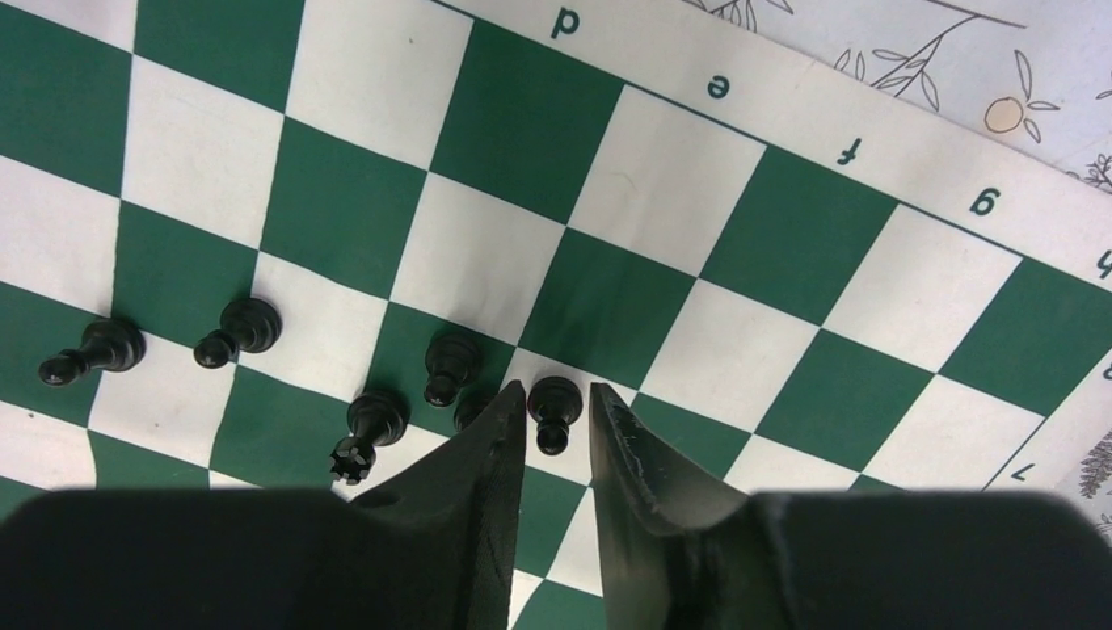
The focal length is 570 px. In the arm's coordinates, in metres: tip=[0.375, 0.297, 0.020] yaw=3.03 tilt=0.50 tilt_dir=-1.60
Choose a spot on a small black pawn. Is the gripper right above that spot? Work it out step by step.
Small black pawn: pixel (554, 406)
Spot straight below the gripper: (560, 371)
Error right in the picture ≈ -0.001 m
Error up in the picture ≈ -0.007 m
Picture right, in the arm's axes = (cos(yaw), sin(yaw)) = (cos(3.03), sin(3.03)) = (-0.994, 0.111)
Picture up, in the arm's axes = (-sin(yaw), cos(yaw)) = (-0.111, -0.994)
Move = error right · picture right + error up · picture up = -0.001 · (-0.994, 0.111) + (-0.007) · (-0.111, -0.994) = (0.002, 0.007) m
Target = tip + move = (0.375, 0.297) + (0.002, 0.007) = (0.377, 0.304) m
Length of the move = √(0.002² + 0.007²) = 0.007 m
Lined up (within 0.02 m)? 0.007 < 0.02, so yes
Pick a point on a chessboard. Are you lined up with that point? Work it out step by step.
Chessboard: pixel (585, 183)
Spot straight below the gripper: (560, 371)
Error right in the picture ≈ 0.007 m
Error up in the picture ≈ 0.052 m
Picture right, in the arm's axes = (cos(yaw), sin(yaw)) = (cos(3.03), sin(3.03)) = (-0.994, 0.111)
Picture up, in the arm's axes = (-sin(yaw), cos(yaw)) = (-0.111, -0.994)
Move = error right · picture right + error up · picture up = 0.007 · (-0.994, 0.111) + 0.052 · (-0.111, -0.994) = (-0.013, -0.051) m
Target = tip + move = (0.375, 0.297) + (-0.013, -0.051) = (0.362, 0.246) m
Length of the move = √((-0.013)² + (-0.051)²) = 0.053 m
Lined up (within 0.02 m)? 0.053 ≥ 0.02, so no
